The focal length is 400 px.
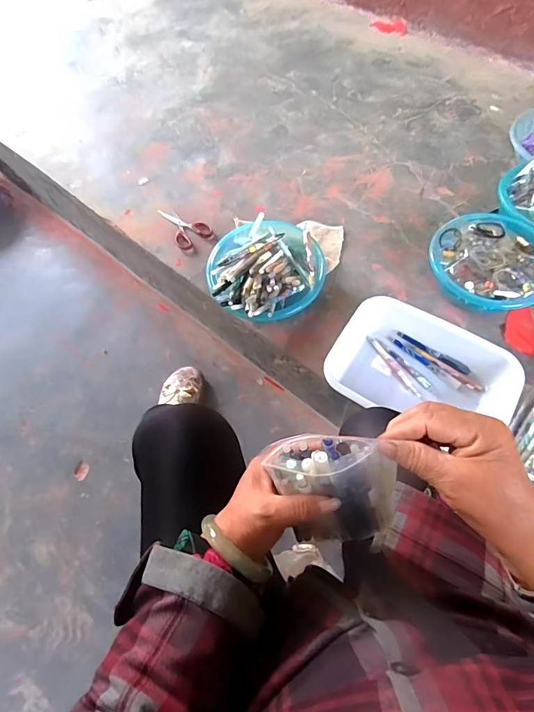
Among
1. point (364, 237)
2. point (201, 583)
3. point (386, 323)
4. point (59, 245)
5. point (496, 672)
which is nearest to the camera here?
point (496, 672)

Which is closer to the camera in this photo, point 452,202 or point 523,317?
point 523,317

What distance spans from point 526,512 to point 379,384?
47.0cm

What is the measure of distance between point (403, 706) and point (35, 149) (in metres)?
1.333

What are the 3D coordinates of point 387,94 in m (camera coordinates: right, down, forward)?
(0.343, -0.745, 1.137)

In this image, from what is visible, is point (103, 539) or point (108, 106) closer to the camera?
point (103, 539)

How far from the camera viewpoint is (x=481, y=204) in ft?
3.040

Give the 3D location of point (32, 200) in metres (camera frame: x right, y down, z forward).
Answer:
(-0.717, -0.475, 1.221)

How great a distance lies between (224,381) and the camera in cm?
93.4

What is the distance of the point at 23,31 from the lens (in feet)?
4.711

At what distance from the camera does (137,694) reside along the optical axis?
10.64 inches

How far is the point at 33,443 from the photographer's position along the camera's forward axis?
2.868 feet

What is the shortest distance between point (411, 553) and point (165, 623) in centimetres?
25.5

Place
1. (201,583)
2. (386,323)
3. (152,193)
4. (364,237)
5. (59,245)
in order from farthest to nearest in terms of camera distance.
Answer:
(59,245) > (152,193) > (364,237) > (386,323) > (201,583)

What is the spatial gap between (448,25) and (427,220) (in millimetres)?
845

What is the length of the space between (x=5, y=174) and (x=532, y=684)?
1.587 metres

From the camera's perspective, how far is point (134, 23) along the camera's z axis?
1374mm

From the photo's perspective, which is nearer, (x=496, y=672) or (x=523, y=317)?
(x=496, y=672)

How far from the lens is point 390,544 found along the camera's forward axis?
16.58 inches

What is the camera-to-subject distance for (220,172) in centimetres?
101.3

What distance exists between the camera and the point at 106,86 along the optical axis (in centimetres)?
122.7

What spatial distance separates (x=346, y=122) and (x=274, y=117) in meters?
0.200

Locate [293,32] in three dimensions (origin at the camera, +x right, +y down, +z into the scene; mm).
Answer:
(87, -1078, 1332)
